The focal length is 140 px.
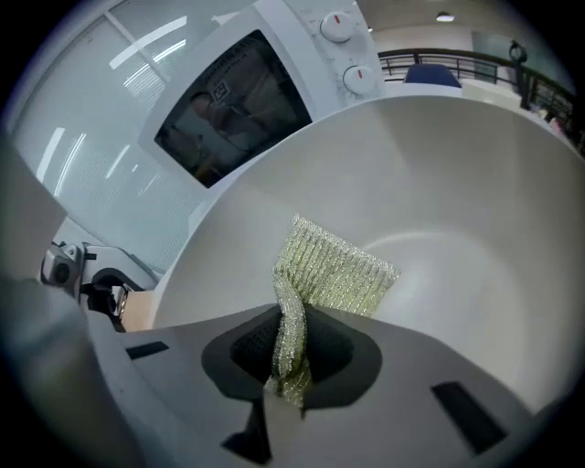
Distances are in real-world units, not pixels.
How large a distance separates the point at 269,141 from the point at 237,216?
0.183m

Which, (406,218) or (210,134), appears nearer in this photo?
(406,218)

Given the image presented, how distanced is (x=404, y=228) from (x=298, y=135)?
11.3cm

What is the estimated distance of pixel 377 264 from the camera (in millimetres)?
109

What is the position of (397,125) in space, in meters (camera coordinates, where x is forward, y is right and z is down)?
(0.075, 0.077, -0.082)

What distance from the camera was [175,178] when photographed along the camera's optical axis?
246mm

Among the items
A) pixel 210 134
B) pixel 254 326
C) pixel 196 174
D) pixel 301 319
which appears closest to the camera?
pixel 254 326

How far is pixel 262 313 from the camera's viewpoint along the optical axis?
0.084 metres

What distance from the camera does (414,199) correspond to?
0.096 m

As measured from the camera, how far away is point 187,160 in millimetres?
217

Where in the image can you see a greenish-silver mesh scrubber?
(334, 271)

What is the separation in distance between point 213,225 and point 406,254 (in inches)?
5.71

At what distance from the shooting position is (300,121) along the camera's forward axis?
17.7 centimetres

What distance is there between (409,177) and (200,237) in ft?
0.536

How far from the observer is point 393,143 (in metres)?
0.083

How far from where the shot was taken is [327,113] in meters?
0.161

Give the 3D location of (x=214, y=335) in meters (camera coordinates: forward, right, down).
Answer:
(0.054, -0.040, 0.051)
